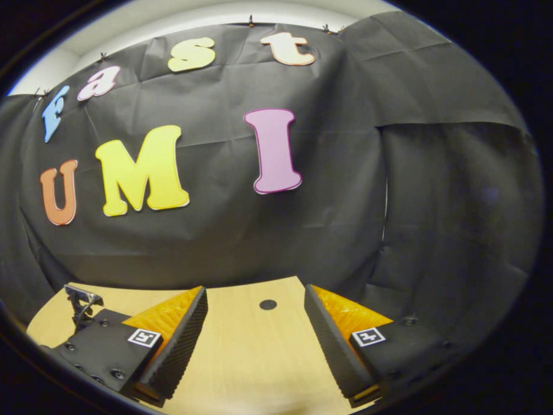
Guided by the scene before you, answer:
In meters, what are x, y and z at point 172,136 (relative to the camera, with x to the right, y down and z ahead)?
(-0.340, -0.273, 0.530)

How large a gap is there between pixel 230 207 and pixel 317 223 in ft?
1.09

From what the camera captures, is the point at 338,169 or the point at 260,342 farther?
the point at 338,169

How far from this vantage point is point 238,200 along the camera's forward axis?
608mm

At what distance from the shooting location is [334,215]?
2.388 feet

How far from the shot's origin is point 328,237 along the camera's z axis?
29.02 inches

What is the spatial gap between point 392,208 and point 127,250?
1.09m

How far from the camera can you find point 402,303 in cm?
66.5

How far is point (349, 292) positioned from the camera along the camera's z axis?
2.668 feet

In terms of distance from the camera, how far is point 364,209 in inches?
29.12

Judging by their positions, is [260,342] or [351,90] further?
[351,90]

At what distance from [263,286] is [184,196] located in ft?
1.50

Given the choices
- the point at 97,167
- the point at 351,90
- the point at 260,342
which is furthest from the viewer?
the point at 351,90

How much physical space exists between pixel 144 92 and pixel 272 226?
2.557 feet

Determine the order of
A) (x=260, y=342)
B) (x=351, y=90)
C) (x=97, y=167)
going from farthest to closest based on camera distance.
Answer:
(x=351, y=90) → (x=97, y=167) → (x=260, y=342)

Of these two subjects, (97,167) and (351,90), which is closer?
(97,167)

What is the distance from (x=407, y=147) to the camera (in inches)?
24.23

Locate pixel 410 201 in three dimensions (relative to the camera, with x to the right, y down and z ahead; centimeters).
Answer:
(56.0, -3.3, 66.0)

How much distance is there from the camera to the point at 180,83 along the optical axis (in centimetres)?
51.3

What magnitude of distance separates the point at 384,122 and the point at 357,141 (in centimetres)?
17.2

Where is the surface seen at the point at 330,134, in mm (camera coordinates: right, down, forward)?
(211, -312, 664)

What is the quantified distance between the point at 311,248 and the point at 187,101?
2.578 ft

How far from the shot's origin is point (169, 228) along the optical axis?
1.863 ft
